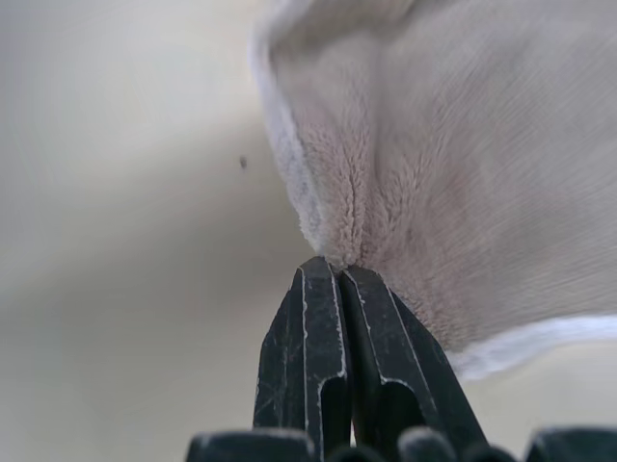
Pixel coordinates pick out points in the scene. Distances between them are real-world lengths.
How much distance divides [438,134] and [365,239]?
0.127 feet

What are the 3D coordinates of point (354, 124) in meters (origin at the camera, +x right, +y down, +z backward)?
(0.014, -0.029, -0.105)

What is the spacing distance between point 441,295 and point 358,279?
0.103ft

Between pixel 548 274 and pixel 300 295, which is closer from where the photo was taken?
pixel 300 295

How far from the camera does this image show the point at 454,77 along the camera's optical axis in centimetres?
11.4

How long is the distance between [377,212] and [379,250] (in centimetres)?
1.0

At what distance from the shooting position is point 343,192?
0.315 ft

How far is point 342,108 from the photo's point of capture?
0.107 m

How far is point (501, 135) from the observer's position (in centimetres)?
11.0

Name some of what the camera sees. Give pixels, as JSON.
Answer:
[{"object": "white piped edging", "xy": [525, 342]}]

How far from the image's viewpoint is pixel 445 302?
9.7 centimetres

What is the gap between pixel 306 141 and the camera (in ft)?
0.336

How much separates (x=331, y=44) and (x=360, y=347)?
0.097 metres

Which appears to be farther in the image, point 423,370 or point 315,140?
point 315,140

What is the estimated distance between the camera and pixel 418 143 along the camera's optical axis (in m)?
0.107

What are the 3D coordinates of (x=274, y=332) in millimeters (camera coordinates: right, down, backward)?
(-5, 18, -68)

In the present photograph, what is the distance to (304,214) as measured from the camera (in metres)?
0.096
